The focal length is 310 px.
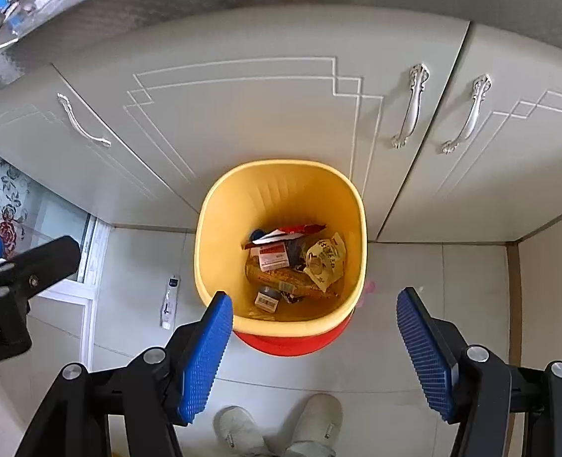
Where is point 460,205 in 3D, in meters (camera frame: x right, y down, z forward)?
(0.301, -0.037, 0.452)

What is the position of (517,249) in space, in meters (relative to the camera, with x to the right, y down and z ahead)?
(0.653, 0.066, 0.665)

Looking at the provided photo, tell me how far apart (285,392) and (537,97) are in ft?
2.592

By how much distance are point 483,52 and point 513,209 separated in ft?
1.285

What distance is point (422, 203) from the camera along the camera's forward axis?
46.3 centimetres

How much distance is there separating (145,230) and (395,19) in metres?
0.943

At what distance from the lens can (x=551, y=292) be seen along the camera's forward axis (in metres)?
0.494

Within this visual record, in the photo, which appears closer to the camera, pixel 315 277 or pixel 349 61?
pixel 349 61

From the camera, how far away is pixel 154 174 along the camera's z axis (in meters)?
0.497

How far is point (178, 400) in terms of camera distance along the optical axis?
0.068 metres

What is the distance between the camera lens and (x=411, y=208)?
489 mm

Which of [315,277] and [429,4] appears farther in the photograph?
[315,277]

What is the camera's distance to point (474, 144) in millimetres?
284

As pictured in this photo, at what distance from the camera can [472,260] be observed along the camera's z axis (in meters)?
0.723

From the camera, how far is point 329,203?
16.98 inches

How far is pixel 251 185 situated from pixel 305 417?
585 mm

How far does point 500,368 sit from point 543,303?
73.9 centimetres

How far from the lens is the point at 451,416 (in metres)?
0.061

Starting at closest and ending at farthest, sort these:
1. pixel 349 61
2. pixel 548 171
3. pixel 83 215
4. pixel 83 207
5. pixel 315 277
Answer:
pixel 349 61
pixel 548 171
pixel 315 277
pixel 83 207
pixel 83 215

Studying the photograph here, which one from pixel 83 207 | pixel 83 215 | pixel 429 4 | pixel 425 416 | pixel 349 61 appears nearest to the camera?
pixel 429 4

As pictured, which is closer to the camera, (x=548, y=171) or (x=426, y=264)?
(x=548, y=171)

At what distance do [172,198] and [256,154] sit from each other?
282mm

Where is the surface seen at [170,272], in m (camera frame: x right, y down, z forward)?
(-0.335, 0.133, 0.878)
